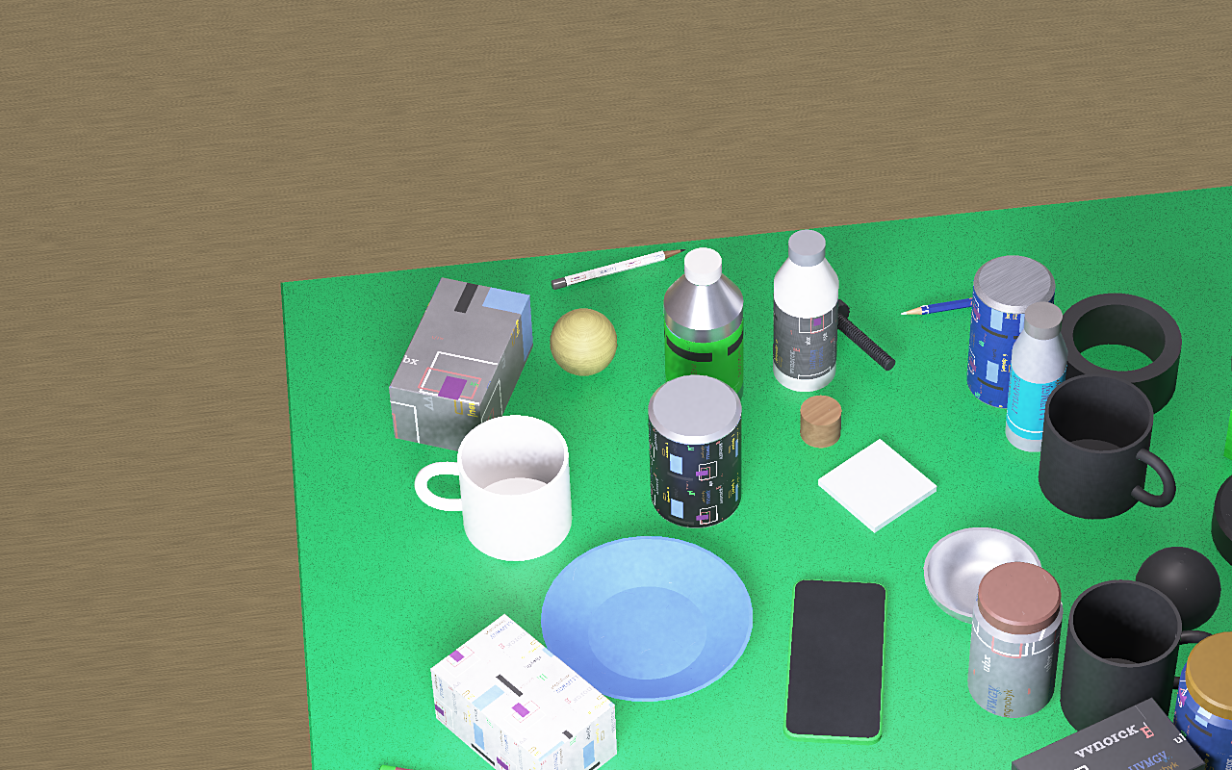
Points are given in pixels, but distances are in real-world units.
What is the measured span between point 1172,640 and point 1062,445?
8.02 inches

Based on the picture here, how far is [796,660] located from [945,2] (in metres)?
1.646

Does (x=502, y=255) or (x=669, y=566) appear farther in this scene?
(x=502, y=255)

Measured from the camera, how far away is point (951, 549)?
8.571 ft

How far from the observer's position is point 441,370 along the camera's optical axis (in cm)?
269.8

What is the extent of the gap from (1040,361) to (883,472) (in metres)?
0.161

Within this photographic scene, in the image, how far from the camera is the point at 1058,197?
378.9 centimetres

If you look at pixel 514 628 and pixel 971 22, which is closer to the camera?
pixel 514 628

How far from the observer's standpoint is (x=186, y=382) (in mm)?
3630

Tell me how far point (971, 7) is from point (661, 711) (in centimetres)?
169.6

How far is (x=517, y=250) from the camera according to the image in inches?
147.85

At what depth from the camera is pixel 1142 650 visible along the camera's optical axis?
253.2cm

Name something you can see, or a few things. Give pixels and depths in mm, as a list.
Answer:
- can (695, 450): 2584 mm
- mug (508, 487): 2688 mm

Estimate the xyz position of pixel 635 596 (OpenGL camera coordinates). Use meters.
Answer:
(0.016, -0.167, -2.607)

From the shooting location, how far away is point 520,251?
375.4 cm

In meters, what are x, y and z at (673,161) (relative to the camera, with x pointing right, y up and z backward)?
(0.067, 0.262, -3.849)

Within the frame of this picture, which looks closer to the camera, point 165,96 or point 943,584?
point 943,584

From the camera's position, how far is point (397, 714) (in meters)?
2.539
